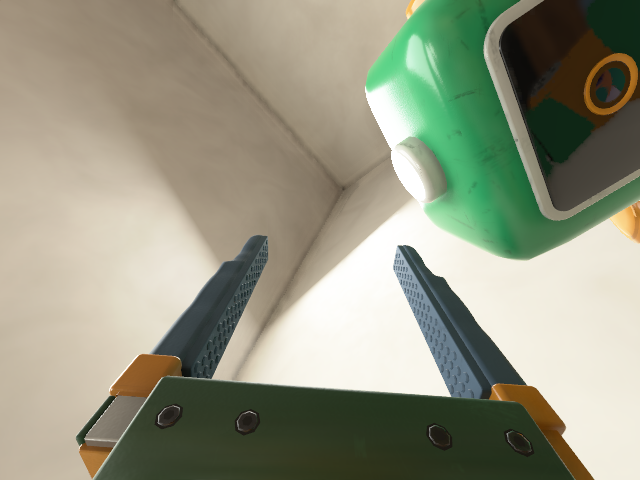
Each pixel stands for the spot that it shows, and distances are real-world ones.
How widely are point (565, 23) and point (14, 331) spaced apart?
4.754ft

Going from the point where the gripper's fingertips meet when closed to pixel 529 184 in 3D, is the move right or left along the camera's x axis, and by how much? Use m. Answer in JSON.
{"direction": "right", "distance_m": 0.095}

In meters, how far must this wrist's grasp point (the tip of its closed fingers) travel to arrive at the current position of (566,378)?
0.50

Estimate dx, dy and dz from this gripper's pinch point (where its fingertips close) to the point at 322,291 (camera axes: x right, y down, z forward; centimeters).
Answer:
(0.5, 24.9, 114.0)

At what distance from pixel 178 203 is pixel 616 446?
171.8 centimetres

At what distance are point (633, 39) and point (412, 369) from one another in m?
0.65

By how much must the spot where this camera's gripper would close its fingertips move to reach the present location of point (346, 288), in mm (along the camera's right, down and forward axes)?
(109, 205, 983)

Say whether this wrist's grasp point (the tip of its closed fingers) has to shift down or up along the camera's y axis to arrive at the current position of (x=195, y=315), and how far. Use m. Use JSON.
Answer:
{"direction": "down", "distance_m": 0.019}

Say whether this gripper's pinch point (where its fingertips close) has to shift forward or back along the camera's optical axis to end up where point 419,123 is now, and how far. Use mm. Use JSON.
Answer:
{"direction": "back", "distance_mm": 25}

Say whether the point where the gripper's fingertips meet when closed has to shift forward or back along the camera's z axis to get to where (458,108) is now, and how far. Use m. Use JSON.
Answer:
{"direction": "back", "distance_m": 0.049}

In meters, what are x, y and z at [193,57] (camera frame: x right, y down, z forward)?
(-1.011, -1.458, 2.092)

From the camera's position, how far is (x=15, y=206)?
1031 millimetres

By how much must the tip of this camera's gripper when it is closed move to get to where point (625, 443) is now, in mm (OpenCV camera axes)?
(376, 247, 160)

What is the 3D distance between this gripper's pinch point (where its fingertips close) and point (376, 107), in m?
0.11

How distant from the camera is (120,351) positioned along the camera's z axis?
1.06 meters

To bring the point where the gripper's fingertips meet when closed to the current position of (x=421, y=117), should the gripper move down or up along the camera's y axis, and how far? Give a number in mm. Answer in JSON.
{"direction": "up", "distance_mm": 72}

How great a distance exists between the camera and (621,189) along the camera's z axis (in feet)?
0.43

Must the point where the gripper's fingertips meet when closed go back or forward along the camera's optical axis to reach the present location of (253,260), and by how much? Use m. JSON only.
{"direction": "back", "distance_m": 0.034}

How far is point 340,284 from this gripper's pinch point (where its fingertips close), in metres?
1.08

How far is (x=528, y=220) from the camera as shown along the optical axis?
13.4 cm
